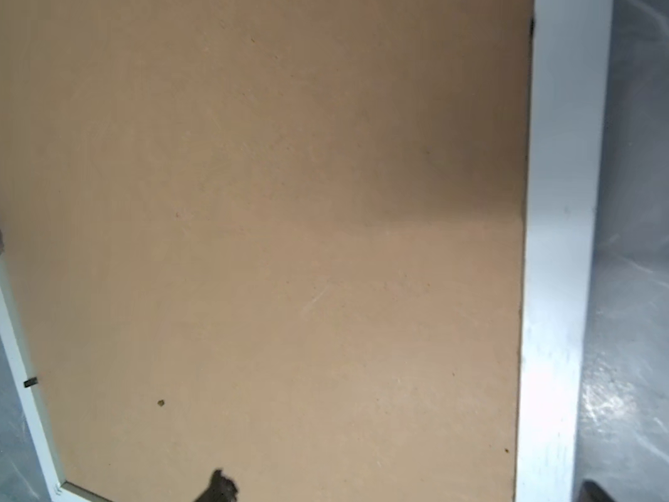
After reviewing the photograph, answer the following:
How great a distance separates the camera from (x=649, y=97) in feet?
0.366

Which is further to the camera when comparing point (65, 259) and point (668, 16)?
point (65, 259)

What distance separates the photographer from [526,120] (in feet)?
0.416

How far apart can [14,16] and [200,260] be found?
0.493 feet

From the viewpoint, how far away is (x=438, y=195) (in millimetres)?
146

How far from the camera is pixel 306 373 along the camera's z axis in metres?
0.194

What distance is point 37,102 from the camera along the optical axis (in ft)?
0.815

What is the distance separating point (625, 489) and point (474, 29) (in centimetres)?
16.1

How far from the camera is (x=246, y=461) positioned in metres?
0.235

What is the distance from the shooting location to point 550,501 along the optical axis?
149 mm

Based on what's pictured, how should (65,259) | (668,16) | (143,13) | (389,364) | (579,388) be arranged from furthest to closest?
(65,259), (143,13), (389,364), (579,388), (668,16)

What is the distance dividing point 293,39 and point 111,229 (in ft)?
0.479

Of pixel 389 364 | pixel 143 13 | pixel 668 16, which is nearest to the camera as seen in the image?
pixel 668 16

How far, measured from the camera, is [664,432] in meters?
0.127

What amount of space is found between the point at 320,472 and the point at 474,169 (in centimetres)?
15.4

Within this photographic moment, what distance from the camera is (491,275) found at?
14.3 cm

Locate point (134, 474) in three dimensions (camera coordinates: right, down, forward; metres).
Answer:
(-0.132, 0.143, 0.305)

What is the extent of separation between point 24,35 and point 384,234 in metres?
0.212

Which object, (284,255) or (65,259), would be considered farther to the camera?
(65,259)

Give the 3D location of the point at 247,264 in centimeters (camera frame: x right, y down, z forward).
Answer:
(-3.7, 0.6, 19.7)

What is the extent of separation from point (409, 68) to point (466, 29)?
0.83 inches

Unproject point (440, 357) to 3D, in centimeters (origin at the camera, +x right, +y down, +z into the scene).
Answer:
(4.2, 3.9, 15.7)
